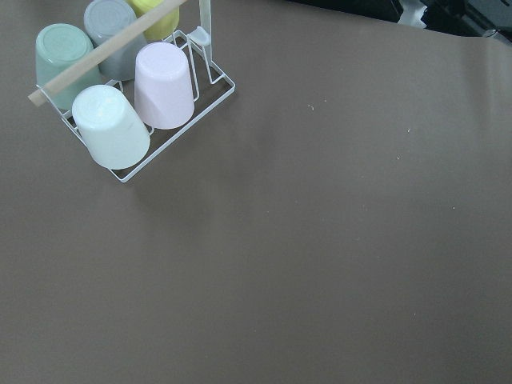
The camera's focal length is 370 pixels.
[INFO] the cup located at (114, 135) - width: 7 cm
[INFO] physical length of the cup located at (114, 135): 10 cm
